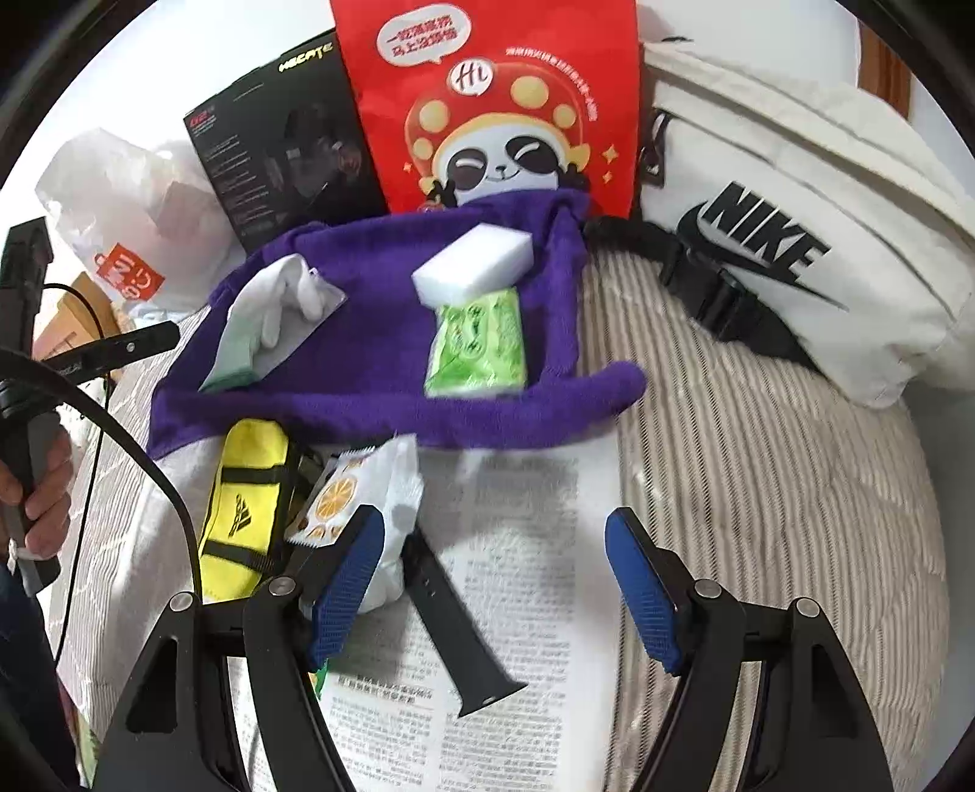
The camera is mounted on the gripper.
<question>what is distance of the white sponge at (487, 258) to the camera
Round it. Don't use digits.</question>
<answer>Twenty-four centimetres.</answer>
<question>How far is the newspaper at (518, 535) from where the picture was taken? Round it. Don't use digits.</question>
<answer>Seventeen centimetres.</answer>
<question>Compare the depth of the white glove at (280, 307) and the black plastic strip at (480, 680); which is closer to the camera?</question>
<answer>The black plastic strip.</answer>
